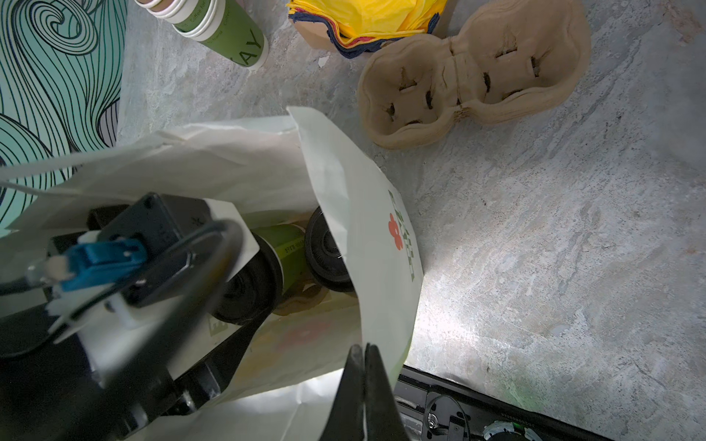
What distance separates the surface at [118, 131] from the camera?

57.1 centimeters.

Is it more than 25 centimeters from the camera to the surface at [437, 277]? True or false?

True.

Tell me the distance between the camera and the surface at [363, 111].

30.5 centimeters.

Please report the distance between the lens and the surface at [631, 236].

25.9 centimeters.

